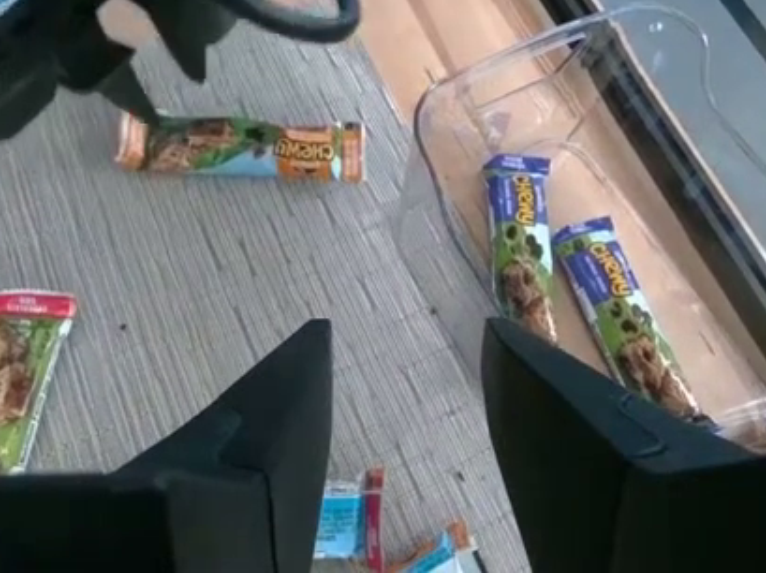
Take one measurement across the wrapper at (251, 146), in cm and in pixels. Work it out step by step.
Actual span: about 13.7 cm
Edges: (121, 141), (362, 152)
Span in pixels = sqrt((362 - 121)^2 + (152 - 141)^2) = 241 px
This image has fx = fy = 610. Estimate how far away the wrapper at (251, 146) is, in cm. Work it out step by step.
Distance from the camera = focal length * actual span / span in pixels = 610 * 13.7 / 241 = 34.7 cm
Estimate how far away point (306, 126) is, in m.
0.35
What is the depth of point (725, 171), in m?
0.39
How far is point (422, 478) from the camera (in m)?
0.31
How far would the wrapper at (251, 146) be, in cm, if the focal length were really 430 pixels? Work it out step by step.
Distance from the camera = focal length * actual span / span in pixels = 430 * 13.7 / 241 = 24.4 cm
